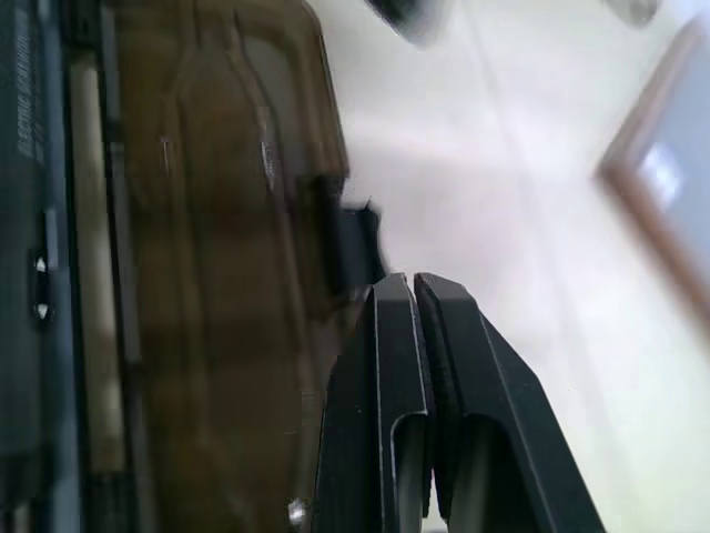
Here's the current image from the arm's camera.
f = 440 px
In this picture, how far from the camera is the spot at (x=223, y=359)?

~12.1 centimetres

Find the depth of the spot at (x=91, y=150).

~12.8 centimetres

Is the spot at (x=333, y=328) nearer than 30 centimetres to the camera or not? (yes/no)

yes

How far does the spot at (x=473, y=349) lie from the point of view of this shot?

~6.8 centimetres

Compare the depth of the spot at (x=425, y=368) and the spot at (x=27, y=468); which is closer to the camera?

the spot at (x=425, y=368)

